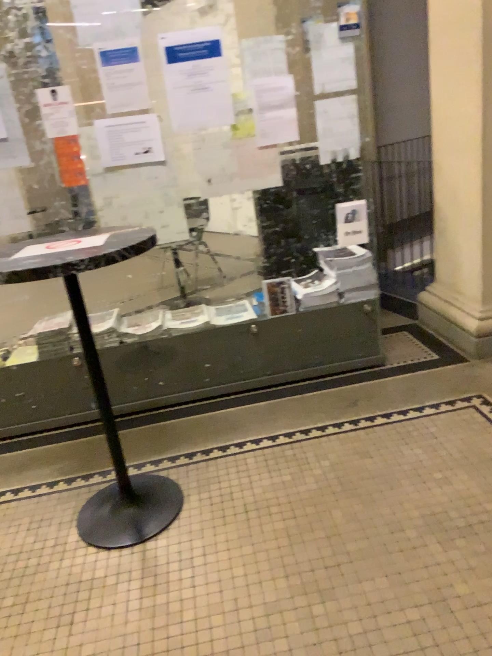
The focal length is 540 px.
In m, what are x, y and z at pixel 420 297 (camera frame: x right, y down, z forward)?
(1.13, -0.15, 3.48)

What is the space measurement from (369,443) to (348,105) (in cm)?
164

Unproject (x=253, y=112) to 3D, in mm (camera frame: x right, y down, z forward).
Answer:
(43, -1000, 2594)

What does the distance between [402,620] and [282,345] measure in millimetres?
1668

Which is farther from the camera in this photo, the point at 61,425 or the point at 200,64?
the point at 61,425

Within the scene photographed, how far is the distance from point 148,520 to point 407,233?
2938 mm

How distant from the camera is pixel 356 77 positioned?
2.62m

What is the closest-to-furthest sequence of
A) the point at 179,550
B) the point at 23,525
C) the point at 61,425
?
1. the point at 179,550
2. the point at 23,525
3. the point at 61,425

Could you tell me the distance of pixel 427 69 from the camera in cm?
306

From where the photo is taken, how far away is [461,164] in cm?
286

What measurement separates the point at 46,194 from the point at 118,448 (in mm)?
1289

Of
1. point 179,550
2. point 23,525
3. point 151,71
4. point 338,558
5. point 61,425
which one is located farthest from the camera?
point 61,425

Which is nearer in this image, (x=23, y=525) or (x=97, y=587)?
(x=97, y=587)

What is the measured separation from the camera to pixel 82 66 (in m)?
2.43

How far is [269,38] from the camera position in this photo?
2.54 meters

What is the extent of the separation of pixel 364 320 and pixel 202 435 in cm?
113

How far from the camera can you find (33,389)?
2.92 m

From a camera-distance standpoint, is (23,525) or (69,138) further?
(69,138)

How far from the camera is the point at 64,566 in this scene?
6.45 feet

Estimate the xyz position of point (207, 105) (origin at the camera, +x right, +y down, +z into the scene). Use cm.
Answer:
(-18, -102, 255)

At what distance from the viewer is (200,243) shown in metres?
2.79

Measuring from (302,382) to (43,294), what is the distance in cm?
146

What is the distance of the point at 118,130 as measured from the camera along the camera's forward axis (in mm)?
2531
